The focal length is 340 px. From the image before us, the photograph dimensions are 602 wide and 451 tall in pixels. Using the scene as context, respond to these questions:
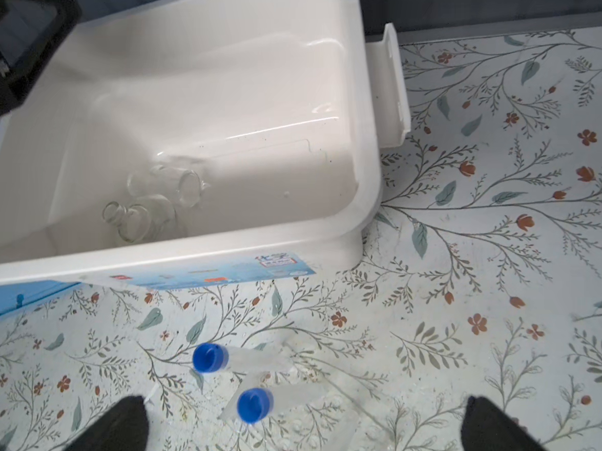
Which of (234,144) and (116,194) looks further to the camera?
(234,144)

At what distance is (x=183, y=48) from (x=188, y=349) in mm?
295

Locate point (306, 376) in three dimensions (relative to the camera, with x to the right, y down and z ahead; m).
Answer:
(0.005, 0.137, 0.337)

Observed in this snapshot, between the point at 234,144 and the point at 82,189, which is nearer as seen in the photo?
the point at 82,189

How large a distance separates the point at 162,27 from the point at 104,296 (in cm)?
29.8

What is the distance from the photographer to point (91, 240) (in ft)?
1.211

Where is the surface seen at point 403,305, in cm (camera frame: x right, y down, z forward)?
(10.0, 7.3, 33.5)

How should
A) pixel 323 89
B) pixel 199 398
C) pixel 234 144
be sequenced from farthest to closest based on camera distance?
pixel 234 144, pixel 323 89, pixel 199 398

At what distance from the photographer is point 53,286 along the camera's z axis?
446 mm

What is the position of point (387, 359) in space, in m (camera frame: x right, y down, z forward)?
(0.080, 0.117, 0.323)

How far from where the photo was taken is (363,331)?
0.337m

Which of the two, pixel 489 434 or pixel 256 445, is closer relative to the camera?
pixel 489 434

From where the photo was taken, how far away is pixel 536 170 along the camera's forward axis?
13.56 inches

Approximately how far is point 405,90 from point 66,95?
13.66 inches

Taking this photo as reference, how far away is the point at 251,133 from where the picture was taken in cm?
44.9

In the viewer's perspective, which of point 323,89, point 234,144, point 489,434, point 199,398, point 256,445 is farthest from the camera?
point 234,144

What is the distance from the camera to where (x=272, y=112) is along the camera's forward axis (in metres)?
0.425

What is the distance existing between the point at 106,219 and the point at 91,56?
157mm

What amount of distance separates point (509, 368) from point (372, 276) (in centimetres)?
13.8

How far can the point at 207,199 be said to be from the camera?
43.5 centimetres

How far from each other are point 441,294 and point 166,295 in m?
0.303

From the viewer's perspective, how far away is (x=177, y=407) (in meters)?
0.360

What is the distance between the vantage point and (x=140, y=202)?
38.9cm
